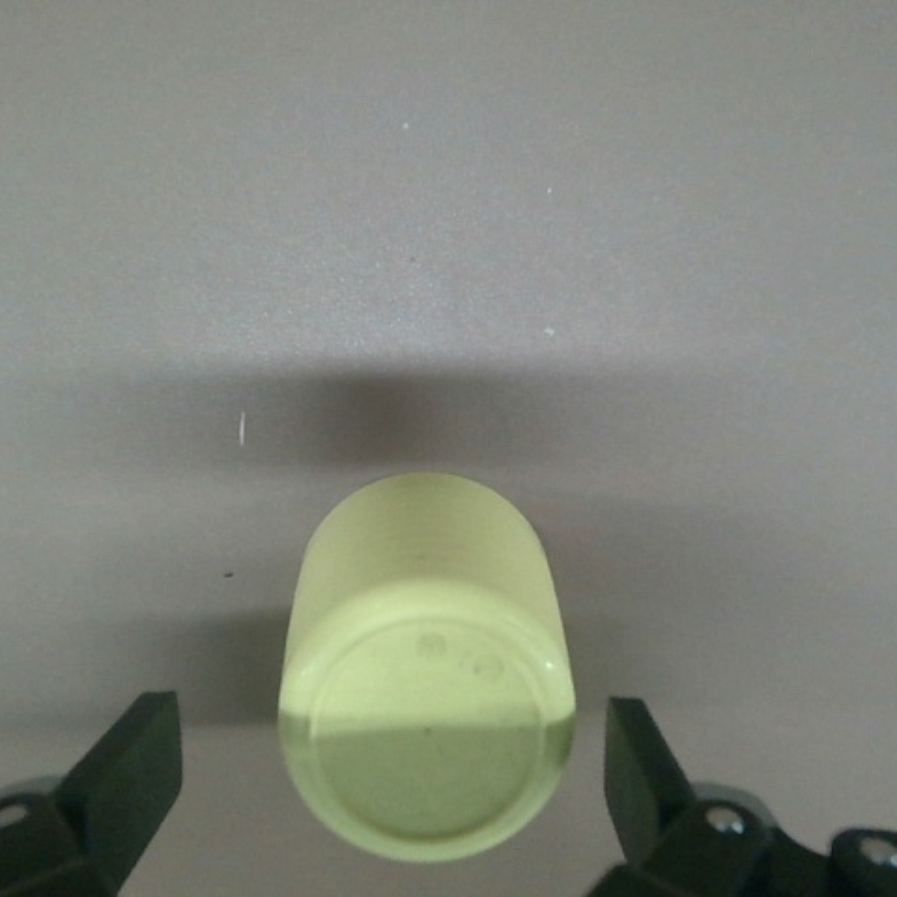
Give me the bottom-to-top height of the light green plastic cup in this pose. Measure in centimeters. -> around 8.3 cm
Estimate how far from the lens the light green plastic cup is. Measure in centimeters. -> around 13.2 cm
